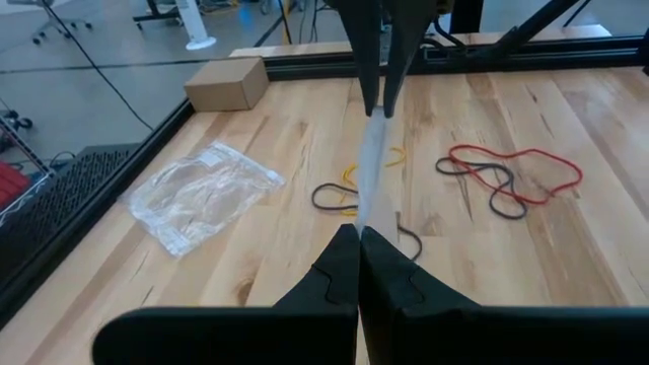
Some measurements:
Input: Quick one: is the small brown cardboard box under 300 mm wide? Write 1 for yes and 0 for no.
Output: 1
